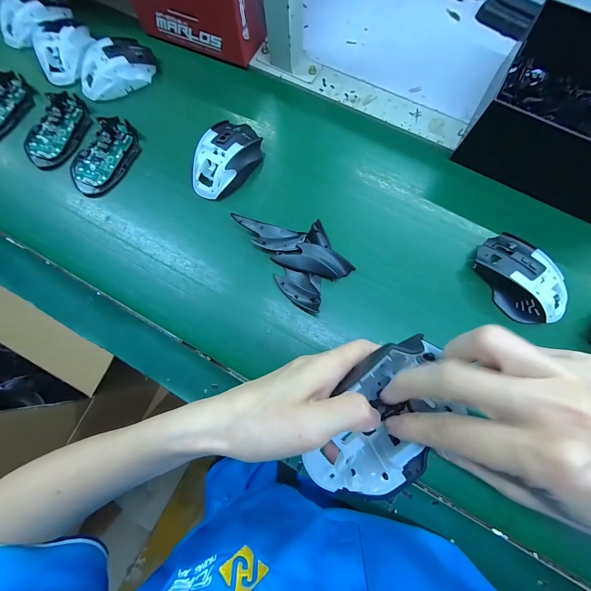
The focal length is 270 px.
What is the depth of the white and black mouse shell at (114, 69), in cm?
39.8
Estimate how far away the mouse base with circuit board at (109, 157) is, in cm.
37.1
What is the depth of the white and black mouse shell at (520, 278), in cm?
31.5
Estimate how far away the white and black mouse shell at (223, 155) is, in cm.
36.0
